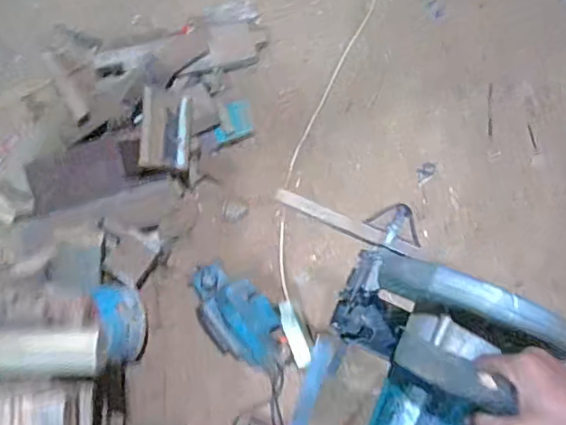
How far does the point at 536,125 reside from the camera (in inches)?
57.77

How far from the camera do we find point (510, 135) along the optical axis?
1.469 metres

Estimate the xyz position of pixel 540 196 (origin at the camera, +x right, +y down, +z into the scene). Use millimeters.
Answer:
(712, -44, 1469)

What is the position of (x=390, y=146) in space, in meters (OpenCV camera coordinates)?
(0.293, -0.179, 1.451)

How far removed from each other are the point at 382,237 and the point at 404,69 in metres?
0.890

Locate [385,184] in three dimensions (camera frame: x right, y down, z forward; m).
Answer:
(0.279, -0.077, 1.443)

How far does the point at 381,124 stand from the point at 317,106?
0.182 metres

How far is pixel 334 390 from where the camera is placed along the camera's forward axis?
1.279m

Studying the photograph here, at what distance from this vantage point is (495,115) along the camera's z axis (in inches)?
58.02

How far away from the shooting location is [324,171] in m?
1.426

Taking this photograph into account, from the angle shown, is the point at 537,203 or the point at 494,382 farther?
the point at 537,203

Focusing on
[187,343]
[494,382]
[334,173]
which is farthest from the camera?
[334,173]

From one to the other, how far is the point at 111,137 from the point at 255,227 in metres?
0.468

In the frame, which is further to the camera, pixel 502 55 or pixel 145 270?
pixel 502 55

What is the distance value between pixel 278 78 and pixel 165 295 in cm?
62.3

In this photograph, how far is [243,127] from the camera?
54.32 inches

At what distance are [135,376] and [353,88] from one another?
0.910 metres

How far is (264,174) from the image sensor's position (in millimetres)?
1388

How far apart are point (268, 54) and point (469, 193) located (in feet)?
2.203

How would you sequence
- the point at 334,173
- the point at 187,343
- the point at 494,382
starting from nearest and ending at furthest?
the point at 494,382 → the point at 187,343 → the point at 334,173

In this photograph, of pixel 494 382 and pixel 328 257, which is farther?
pixel 328 257

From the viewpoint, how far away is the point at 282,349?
128.2 centimetres

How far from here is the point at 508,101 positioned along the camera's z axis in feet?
4.817
